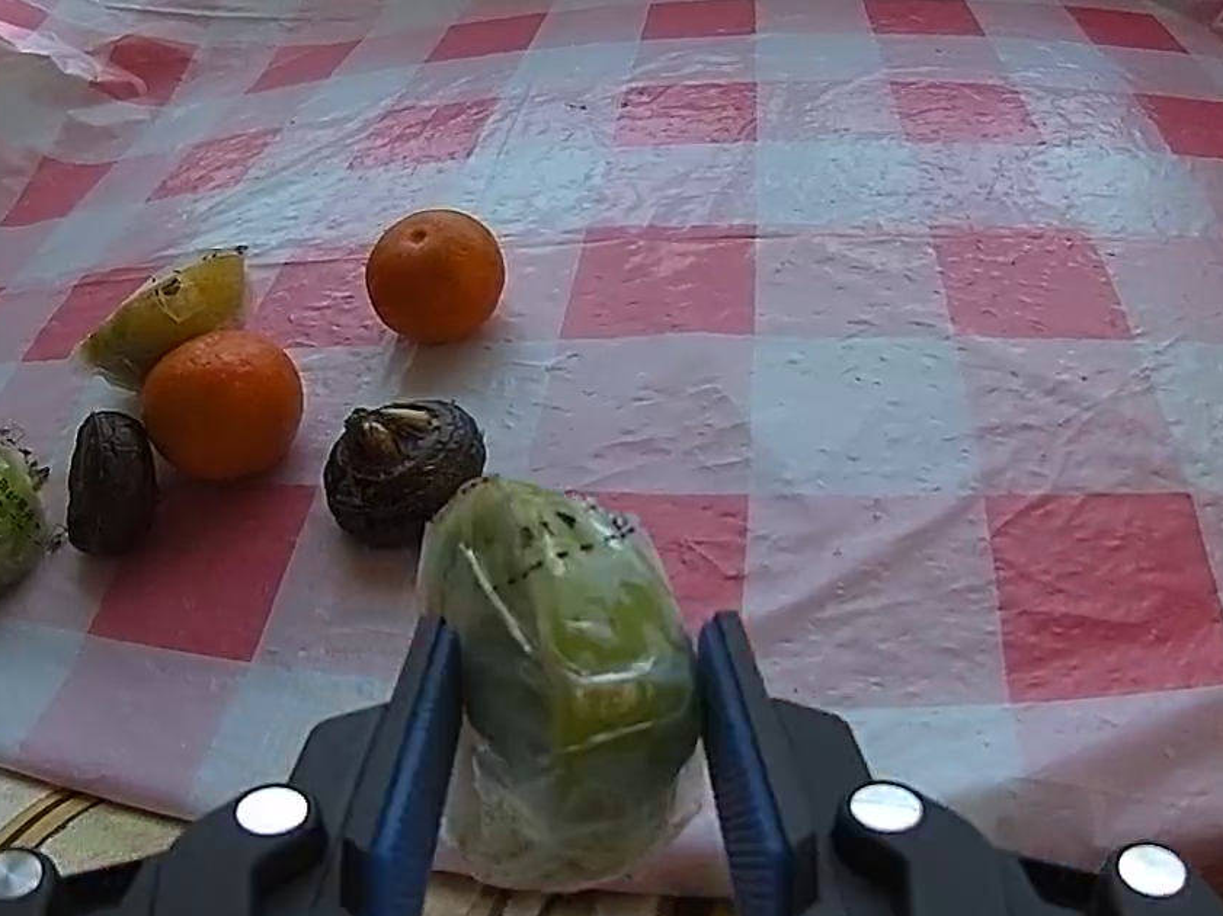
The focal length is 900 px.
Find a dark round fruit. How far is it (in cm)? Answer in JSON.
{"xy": [397, 458], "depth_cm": 20.8}
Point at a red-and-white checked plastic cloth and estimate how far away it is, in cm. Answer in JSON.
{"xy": [1027, 170], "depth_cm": 28.7}
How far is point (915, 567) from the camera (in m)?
0.19
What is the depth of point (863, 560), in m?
0.19
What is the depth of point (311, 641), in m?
0.20
